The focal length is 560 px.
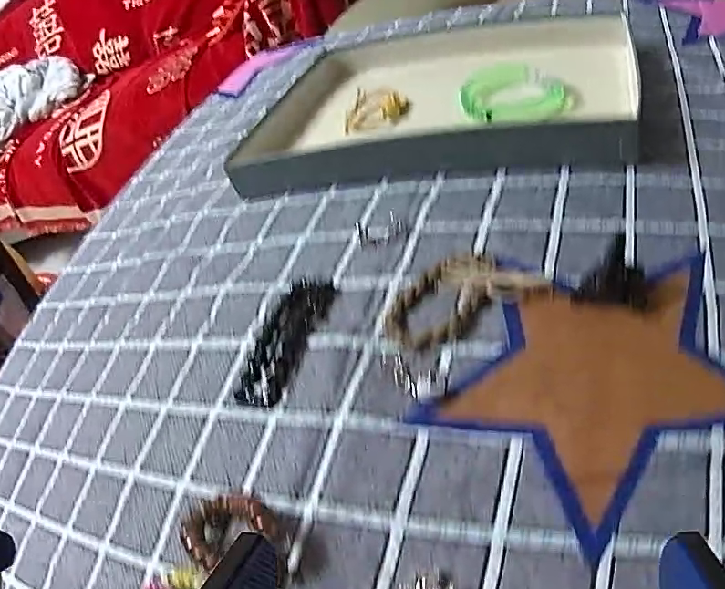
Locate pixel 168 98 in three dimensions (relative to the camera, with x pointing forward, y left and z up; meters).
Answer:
(1.322, 0.507, 0.511)

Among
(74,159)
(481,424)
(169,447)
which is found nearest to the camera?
(481,424)

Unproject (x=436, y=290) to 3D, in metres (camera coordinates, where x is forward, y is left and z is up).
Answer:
(0.283, -0.037, 0.002)

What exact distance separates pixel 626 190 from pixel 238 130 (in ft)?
1.292

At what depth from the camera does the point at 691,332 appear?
211 mm

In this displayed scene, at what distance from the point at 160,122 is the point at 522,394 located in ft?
4.531

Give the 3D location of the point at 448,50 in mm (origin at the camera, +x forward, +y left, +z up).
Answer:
(493, -71, 233)

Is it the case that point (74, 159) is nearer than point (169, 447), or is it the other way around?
point (169, 447)

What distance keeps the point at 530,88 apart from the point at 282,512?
1.135 feet

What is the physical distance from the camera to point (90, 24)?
185.2 centimetres

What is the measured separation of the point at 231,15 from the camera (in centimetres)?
125.8

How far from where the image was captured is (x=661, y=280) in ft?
0.775

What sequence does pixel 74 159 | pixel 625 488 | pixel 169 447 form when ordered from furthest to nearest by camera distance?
pixel 74 159 → pixel 169 447 → pixel 625 488

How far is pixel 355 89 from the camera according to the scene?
509 millimetres

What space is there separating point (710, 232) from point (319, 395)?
214 mm

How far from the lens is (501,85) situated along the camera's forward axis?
1.358 ft

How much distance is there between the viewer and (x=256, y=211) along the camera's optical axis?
1.344 feet

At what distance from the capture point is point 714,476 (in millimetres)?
165

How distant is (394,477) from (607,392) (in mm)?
94

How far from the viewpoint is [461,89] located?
0.405 meters

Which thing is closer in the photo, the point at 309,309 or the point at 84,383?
the point at 309,309

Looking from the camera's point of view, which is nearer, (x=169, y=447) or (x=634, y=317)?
(x=634, y=317)

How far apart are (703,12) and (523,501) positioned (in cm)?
54.8
